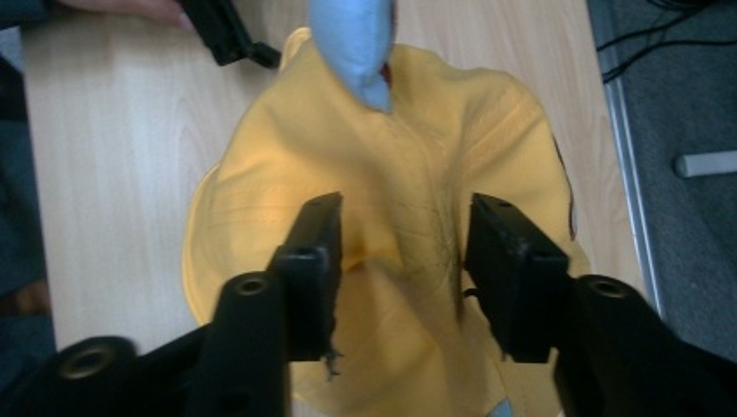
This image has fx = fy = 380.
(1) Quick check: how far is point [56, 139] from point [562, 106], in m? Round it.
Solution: 0.52 meters
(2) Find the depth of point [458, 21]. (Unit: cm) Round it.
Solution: 42 centimeters
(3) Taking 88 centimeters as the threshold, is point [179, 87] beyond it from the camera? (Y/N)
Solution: N
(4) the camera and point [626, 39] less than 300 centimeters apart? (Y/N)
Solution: Y
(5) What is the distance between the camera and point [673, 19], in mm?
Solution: 1245 millimeters
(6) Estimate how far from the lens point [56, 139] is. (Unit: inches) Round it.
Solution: 13 inches
